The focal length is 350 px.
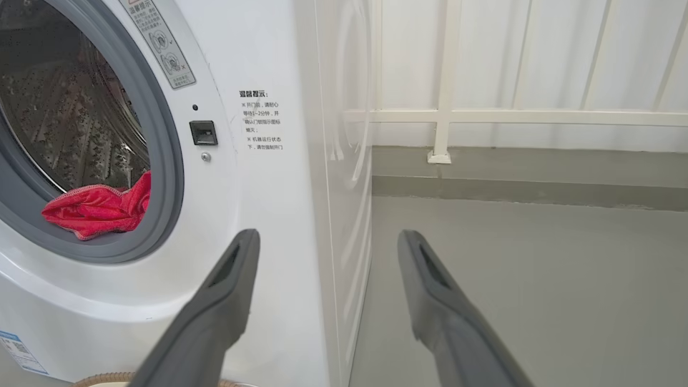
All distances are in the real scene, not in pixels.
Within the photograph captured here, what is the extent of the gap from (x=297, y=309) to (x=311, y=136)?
0.578ft

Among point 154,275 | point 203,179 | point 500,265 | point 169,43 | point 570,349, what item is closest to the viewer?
point 169,43

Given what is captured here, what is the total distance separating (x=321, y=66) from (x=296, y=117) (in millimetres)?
52

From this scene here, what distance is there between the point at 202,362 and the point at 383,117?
1.019 m

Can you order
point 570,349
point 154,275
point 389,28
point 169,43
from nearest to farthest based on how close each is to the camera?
point 169,43, point 154,275, point 570,349, point 389,28

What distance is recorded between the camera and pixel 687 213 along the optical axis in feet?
2.941

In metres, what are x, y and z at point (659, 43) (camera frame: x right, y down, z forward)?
(0.824, -0.392, 0.931)

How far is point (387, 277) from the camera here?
74.9 cm

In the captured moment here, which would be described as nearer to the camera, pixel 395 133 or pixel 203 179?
pixel 203 179

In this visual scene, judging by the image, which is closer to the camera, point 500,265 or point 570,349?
point 570,349

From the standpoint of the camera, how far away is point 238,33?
0.738ft

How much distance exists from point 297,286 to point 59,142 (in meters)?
0.472

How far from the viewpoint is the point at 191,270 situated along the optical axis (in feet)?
1.220

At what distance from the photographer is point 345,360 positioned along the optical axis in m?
0.489

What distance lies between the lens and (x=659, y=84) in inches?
38.53

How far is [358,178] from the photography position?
1.584ft

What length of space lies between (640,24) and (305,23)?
1.094 m

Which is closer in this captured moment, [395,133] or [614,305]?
[614,305]

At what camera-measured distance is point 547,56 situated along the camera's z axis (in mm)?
982

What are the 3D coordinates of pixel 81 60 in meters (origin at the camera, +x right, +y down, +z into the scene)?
(-0.457, -0.232, 0.562)

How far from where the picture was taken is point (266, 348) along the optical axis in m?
0.383

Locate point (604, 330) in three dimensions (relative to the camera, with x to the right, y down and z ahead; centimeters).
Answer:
(44.0, 23.2, 62.2)

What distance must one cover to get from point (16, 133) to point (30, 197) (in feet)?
0.299
